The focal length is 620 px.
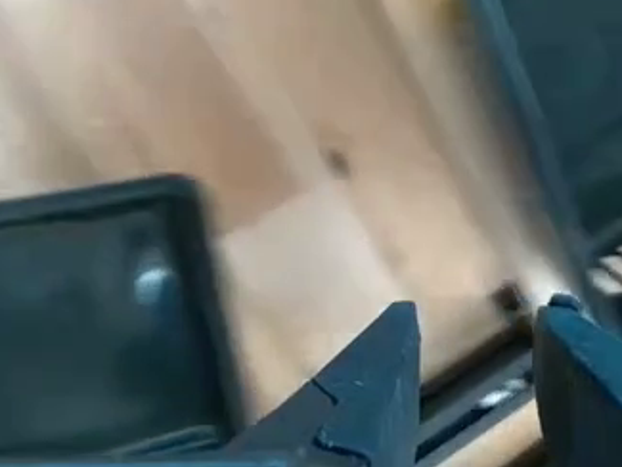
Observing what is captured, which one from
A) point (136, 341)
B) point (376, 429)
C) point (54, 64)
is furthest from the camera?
point (136, 341)

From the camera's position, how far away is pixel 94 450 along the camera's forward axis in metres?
0.225

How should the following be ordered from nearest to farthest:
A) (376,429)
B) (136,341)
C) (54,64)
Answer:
1. (376,429)
2. (54,64)
3. (136,341)

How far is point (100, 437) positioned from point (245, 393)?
1.91 inches

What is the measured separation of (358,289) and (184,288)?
2.36 inches

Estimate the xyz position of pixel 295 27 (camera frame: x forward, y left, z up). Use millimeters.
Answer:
(203, 4, 66)

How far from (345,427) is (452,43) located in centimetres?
17.7

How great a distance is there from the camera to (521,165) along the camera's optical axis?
226mm

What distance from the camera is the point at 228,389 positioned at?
0.227 meters

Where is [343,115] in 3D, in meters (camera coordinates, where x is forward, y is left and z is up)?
(0.213, -0.012, 0.040)

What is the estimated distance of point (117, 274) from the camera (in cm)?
21.1

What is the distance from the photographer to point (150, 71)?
0.660ft

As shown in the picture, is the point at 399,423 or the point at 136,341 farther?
the point at 136,341

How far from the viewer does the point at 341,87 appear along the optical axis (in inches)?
8.27

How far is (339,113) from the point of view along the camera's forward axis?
212 millimetres

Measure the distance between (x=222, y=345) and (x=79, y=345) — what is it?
0.044 meters

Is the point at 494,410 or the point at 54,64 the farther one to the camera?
the point at 494,410

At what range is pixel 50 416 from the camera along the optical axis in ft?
0.723

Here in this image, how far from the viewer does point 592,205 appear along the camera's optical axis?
232 mm

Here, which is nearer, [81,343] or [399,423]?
[399,423]

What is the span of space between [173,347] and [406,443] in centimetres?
15.2

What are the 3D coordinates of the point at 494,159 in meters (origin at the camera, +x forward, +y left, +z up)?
(0.224, -0.069, 0.027)

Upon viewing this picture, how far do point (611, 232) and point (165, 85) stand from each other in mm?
174
